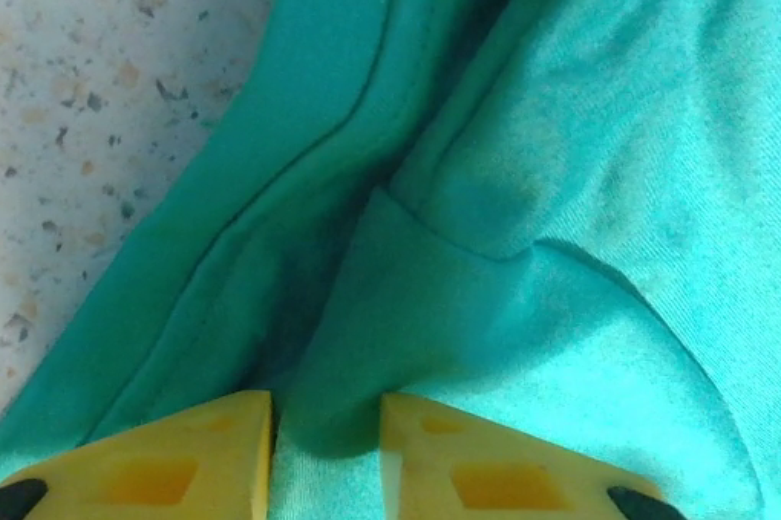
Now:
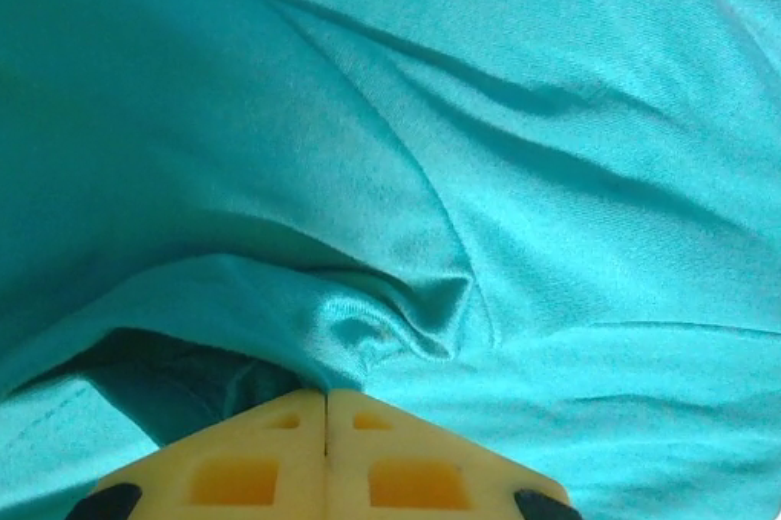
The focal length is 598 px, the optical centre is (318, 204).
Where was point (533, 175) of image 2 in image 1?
out of view
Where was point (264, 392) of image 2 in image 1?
moved
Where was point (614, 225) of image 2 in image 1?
out of view
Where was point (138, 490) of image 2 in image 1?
on the gripper
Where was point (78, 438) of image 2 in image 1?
out of view
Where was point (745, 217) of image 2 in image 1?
out of view
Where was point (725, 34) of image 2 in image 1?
out of view
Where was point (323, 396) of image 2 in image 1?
on the gripper
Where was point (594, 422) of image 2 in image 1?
out of view
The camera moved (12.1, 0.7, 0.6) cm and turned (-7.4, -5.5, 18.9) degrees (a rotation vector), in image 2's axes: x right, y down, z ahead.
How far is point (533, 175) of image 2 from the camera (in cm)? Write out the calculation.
Match in image 1: out of view, so can't triangulate
Depth ≈ 14.1 cm
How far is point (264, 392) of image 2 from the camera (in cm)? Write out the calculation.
Match in image 1: it moved, so can't triangulate
Depth ≈ 10.8 cm
